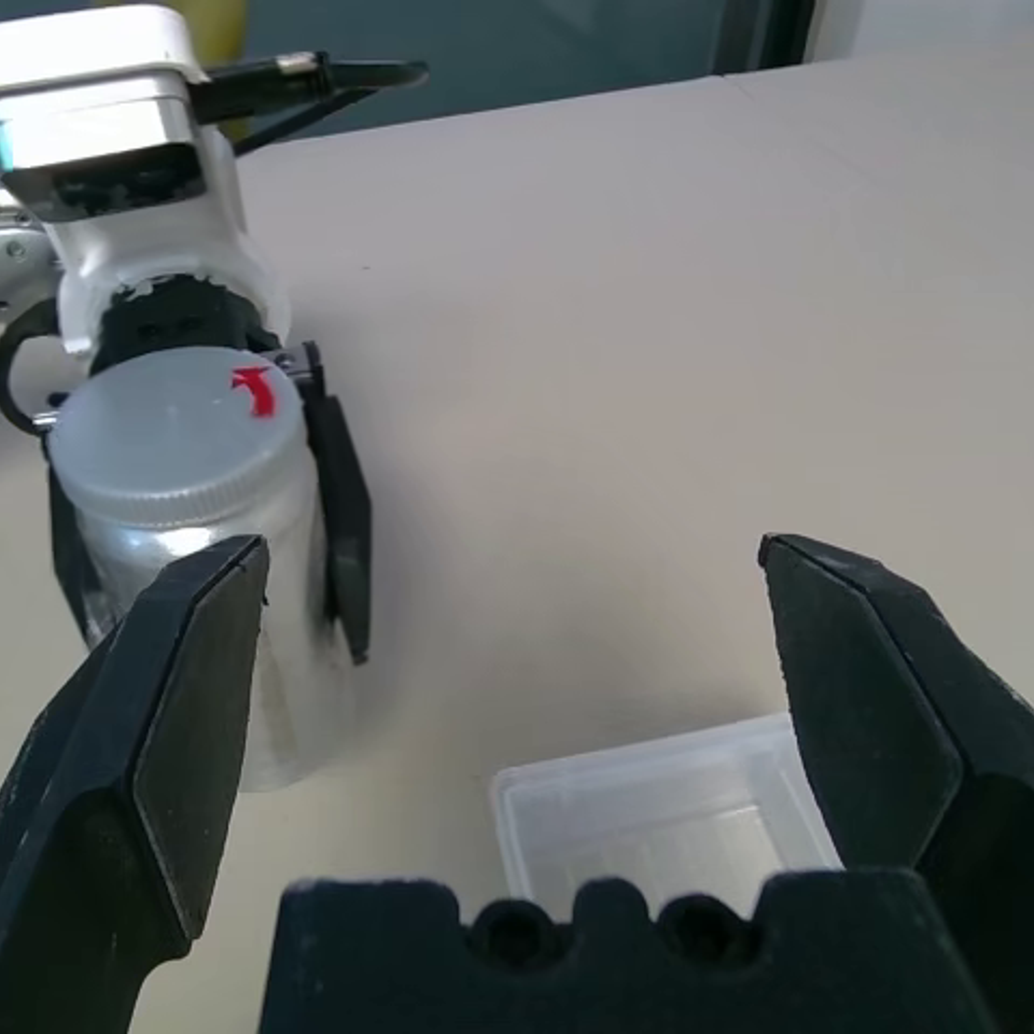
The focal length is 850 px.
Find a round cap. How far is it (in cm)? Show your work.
Position in the image: (175, 440)
Opposite edges: (53, 463), (302, 413)
Span in pixels = sqrt((302 - 53)^2 + (463 - 413)^2) = 254 px
True span: about 5.0 cm
Depth = focal length * true span / span in pixels = 850 * 5.0 / 254 = 16.7 cm
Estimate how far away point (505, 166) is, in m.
0.64
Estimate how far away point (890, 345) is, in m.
0.46
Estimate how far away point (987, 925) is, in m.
0.08
